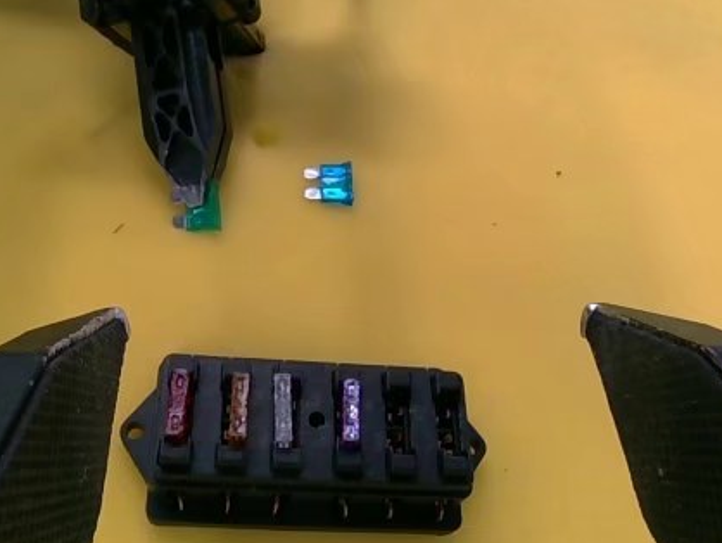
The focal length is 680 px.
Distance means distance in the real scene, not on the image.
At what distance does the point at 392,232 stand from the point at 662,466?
0.571 ft

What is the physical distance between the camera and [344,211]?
0.26 m

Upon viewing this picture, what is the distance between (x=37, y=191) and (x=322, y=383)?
0.12 meters

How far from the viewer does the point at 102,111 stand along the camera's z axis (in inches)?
9.83

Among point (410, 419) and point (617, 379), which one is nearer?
point (617, 379)

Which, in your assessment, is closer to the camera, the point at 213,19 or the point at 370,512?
the point at 370,512

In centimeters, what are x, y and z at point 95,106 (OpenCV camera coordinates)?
(-10.2, -6.4, 25.0)

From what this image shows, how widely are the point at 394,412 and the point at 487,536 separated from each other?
5.1 centimetres

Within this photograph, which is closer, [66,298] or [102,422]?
[102,422]

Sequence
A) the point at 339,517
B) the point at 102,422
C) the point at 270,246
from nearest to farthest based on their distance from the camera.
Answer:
the point at 102,422 → the point at 339,517 → the point at 270,246

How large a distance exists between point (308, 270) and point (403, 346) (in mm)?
43

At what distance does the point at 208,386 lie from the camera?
0.19 metres

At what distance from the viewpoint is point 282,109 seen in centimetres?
27.2

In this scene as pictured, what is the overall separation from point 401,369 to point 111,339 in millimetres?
114

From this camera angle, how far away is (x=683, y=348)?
0.08 m

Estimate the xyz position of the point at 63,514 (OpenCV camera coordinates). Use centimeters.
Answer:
(-3.4, 2.8, 7.4)

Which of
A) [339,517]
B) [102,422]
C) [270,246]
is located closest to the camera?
[102,422]

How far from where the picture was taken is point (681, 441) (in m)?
0.08

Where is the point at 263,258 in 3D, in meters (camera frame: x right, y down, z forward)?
(-0.035, -0.004, 0.237)

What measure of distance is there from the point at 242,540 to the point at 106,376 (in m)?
0.12

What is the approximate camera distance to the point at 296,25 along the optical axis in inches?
11.68

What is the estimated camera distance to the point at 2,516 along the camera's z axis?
0.193 feet

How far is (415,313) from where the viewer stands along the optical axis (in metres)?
0.24
